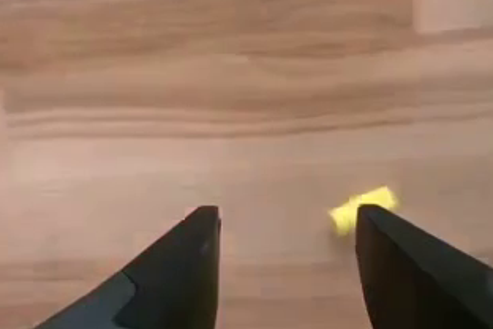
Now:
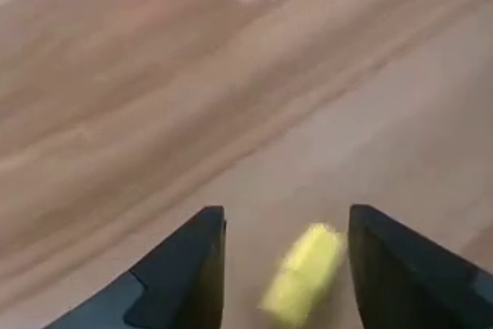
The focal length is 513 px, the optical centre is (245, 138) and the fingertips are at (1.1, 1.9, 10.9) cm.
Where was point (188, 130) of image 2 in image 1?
[337, 93]
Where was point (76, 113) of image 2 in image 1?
[282, 49]
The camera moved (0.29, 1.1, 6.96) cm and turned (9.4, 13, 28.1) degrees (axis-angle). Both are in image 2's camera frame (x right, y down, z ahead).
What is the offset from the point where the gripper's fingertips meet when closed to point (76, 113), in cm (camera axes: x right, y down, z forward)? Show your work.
Same point in image 1: (282, 49)
Lens distortion: small
Corrected for the turn = (282, 49) rotated by (-9.4, -13, -28.1) degrees = (143, 152)
Disparity in x = 143 - 76 = 67 px
Pixels from centre = 143 - 245 = -102 px
Depth = (focal length * move right - pixels from centre * move ahead) / disparity = (513 * 0.29 - (-102) * 6.96) / 67 = (148.77 - (-709.92)) / 67 = 858.69 / 67 = 12.8 cm
Right of the camera = (x - centre x) * depth / focal length = (76 - 245) * 12.8 / 513 = -4.2 cm
Down from the camera = (y - centre y) * depth / focal length = (113 - 138) * 12.8 / 513 = -0.6 cm
From the fingertips = (right, down, depth) - fingertips = (-4.2, -0.6, 12.8) - (1.1, 1.9, 10.9) = (-5.3, -2.5, 1.9) cm
If I closed now, would that point be between the fingertips? no
